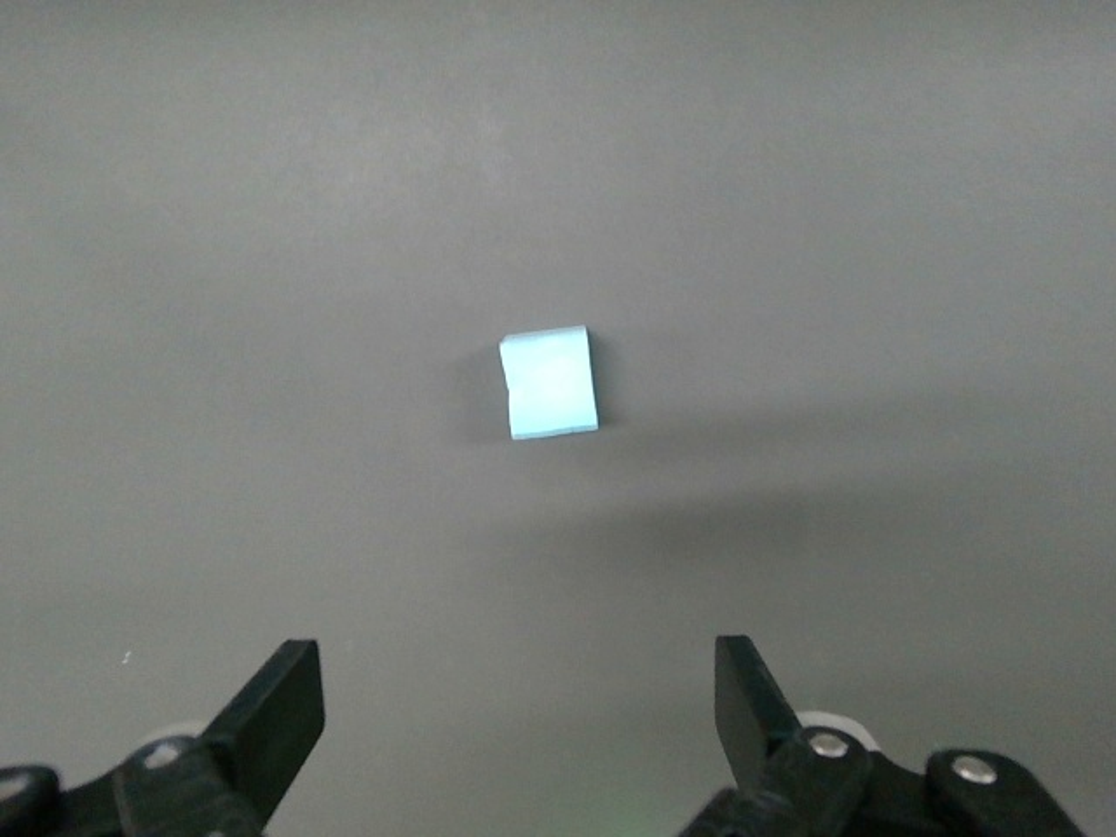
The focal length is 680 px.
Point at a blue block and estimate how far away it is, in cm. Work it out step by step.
Pixel: (550, 382)
Opposite edges: (543, 332), (556, 434)
Span in pixels = √((556 - 543)² + (434 - 332)²) = 103 px
Real span ≈ 6.8 cm
Depth = focal length × real span / span in pixels = 680 × 6.8 / 103 = 44.9 cm
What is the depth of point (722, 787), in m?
0.584
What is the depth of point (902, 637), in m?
0.550
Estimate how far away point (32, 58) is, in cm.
45.4
